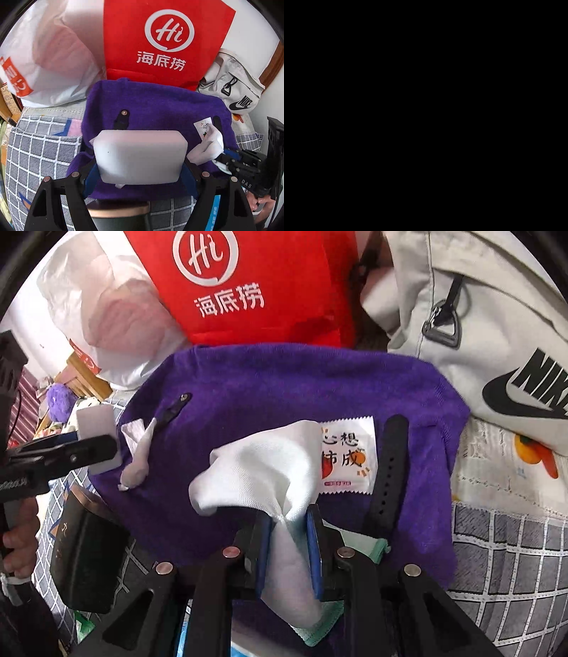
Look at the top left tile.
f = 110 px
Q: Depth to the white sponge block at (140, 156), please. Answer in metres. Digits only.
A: 0.086
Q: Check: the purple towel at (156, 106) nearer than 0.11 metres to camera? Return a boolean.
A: False
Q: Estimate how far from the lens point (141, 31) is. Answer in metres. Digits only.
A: 0.133
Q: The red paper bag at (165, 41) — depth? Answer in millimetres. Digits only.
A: 146
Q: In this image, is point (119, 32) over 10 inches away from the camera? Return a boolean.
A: False
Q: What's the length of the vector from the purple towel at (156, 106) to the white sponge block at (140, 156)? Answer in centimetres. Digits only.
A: 16.5
